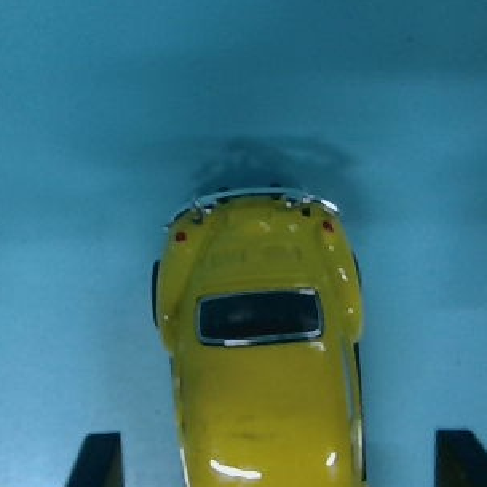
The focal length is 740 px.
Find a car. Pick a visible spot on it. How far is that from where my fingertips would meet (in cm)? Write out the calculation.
Where the fingertips would meet: at (276, 465), depth ~ 16.0 cm
Car: at (256, 277), depth ~ 15.3 cm
Forward = object depth - fingertip depth = 15.3 - 16.0 = -0.7 cm
Right of the fingertips ~ -0.5 cm
Down from the fingertips ~ -4.1 cm
Distance = sqrt(forward**2 + right**2 + down**2) = sqrt((-0.7)**2 + (-0.5)**2 + (-4.1)**2) = 4.2 cm
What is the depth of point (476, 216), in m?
0.185
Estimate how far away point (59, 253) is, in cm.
19.1
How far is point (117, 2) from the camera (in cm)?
17.9
